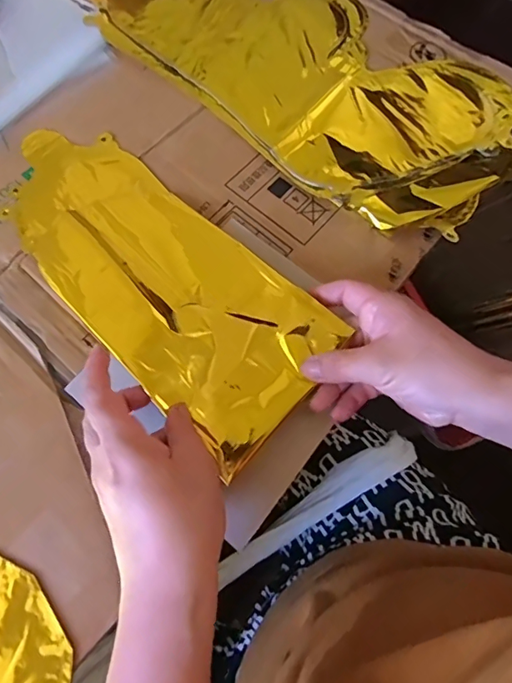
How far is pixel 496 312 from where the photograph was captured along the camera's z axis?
2.197 feet

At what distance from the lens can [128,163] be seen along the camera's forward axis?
40.3 cm

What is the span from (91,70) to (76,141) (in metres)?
0.097

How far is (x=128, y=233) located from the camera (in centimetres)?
37.6

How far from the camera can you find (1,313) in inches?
13.80

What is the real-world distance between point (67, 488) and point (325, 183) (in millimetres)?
314

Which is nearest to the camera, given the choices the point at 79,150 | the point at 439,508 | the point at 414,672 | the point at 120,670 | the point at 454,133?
the point at 120,670

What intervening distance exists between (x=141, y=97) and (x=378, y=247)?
0.874ft

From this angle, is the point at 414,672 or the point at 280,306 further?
the point at 280,306

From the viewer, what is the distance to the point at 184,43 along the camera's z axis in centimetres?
45.7

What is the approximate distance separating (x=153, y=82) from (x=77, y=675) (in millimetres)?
478

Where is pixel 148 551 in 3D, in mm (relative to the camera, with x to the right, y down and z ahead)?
(-54, 103, 239)

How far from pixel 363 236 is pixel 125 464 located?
0.269 metres

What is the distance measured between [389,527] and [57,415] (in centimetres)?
34.1

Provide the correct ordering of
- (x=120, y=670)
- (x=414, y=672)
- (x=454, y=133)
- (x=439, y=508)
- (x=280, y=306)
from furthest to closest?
(x=439, y=508)
(x=454, y=133)
(x=280, y=306)
(x=414, y=672)
(x=120, y=670)

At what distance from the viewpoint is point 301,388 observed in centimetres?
33.9

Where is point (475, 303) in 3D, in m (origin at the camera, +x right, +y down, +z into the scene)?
(0.299, -0.056, 0.679)

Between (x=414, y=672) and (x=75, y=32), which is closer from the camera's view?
(x=414, y=672)

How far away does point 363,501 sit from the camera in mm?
520

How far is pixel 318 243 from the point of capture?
0.399 metres

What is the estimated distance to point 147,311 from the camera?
0.351m

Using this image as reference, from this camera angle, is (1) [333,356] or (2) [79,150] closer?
(1) [333,356]

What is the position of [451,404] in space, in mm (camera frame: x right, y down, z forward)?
(113, 36, 293)
